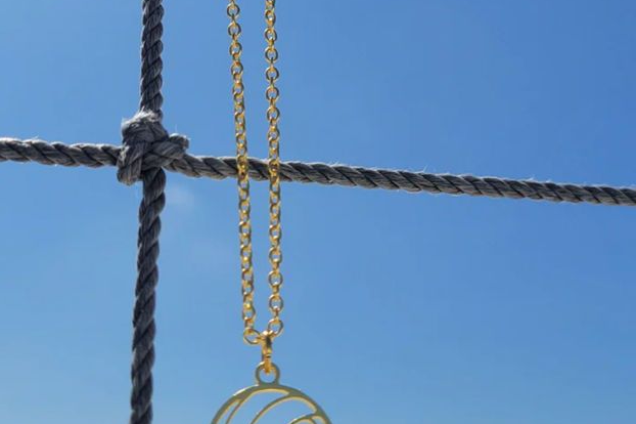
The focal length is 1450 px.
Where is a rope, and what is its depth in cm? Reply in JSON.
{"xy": [151, 95], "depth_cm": 25.5}
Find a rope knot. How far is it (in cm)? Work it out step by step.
Location: (146, 145)
Edges: (117, 173), (165, 129)
Span in pixels = sqrt((165 - 117)^2 + (173 - 129)^2) = 65 px
Physical span ≈ 1.1 cm
Distance from the camera = focal length * physical span / span in pixels = 1450 * 1.1 / 65 = 24.5 cm
